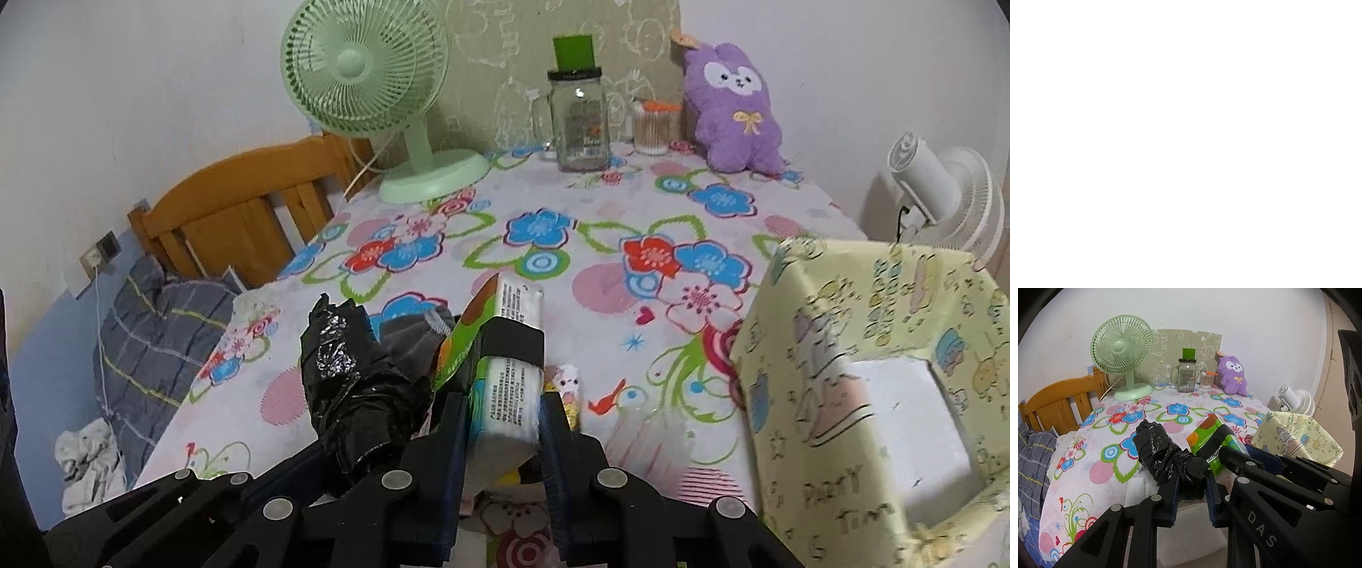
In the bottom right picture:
Please report how much more distance separates the camera from point (1274, 434) than from the crumpled black plastic bag roll located at (1166, 454). Answer in a sentence. -> From the viewpoint, point (1274, 434) is farther than the crumpled black plastic bag roll located at (1166, 454) by approximately 2.7 inches.
Please report how much more distance separates the camera from point (1097, 464) than from point (1261, 452). Answer in a sentence. -> From the viewpoint, point (1097, 464) is farther than point (1261, 452) by approximately 3.8 inches.
Please report how much more distance separates the camera from point (1173, 338) than from point (1121, 505). Answer in a sentence. -> From the viewpoint, point (1173, 338) is farther than point (1121, 505) by approximately 16.1 inches.
Please report how much more distance separates the camera from point (1132, 502) than from point (1189, 452). Answer in a sentence. -> From the viewpoint, point (1132, 502) is farther than point (1189, 452) by approximately 1.5 inches.
Any idea how far point (1121, 505) is from the crumpled black plastic bag roll located at (1166, 454)? Answer in a sentence. -> Between point (1121, 505) and the crumpled black plastic bag roll located at (1166, 454), the distance is 2.8 inches.
